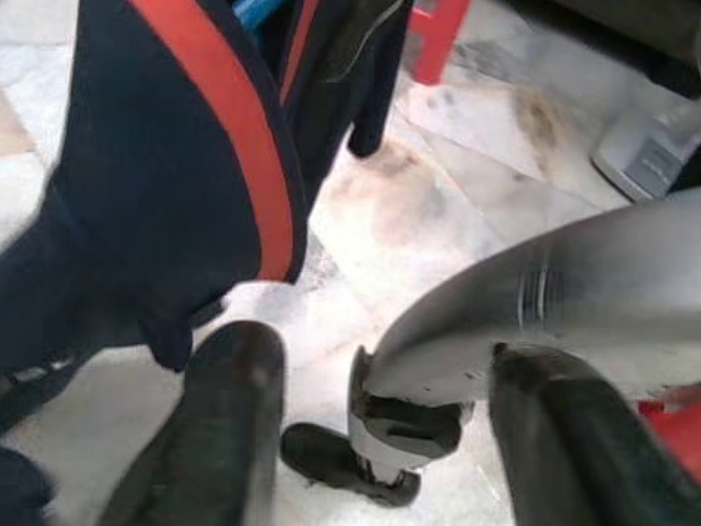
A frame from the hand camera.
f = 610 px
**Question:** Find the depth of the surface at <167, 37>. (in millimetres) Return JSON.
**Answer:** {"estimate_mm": 164}

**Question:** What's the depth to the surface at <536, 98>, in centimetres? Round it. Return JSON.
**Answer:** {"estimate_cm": 130}

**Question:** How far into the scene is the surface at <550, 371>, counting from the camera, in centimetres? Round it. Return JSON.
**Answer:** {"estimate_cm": 8}

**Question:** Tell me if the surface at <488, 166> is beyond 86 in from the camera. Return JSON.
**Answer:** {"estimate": false}

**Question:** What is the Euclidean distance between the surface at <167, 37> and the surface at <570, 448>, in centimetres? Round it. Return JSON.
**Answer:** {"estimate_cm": 15}

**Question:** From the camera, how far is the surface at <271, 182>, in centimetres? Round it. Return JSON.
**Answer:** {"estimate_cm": 20}

